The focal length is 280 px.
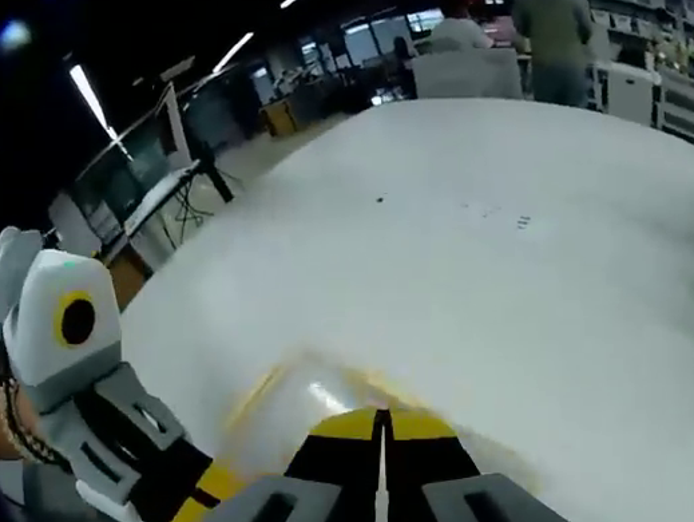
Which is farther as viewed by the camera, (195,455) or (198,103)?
(198,103)

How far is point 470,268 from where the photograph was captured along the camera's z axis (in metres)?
0.266

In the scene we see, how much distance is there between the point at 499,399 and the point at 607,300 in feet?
0.467

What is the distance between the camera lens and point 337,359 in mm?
250

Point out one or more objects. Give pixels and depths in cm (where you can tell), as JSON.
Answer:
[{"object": "table", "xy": [514, 253], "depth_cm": 25.6}, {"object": "blurred container", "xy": [293, 394], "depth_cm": 23.8}, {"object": "person", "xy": [547, 26]}]

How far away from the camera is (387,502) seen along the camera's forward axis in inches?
5.59

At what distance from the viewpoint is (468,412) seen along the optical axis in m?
0.170

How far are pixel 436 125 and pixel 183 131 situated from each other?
0.646 meters

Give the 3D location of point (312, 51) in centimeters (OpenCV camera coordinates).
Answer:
(-76.6, -393.2, 422.0)

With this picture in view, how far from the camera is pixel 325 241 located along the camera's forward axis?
1.297 feet

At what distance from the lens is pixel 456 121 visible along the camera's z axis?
597 mm

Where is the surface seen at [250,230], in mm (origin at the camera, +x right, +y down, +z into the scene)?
(-187, -60, 527)

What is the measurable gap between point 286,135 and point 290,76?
4.088 ft

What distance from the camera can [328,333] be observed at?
27.5 centimetres

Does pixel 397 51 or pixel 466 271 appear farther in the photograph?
pixel 397 51

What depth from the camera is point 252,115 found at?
187.98 inches

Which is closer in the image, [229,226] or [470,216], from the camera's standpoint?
[470,216]

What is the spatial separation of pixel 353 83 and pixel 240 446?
5.374 metres
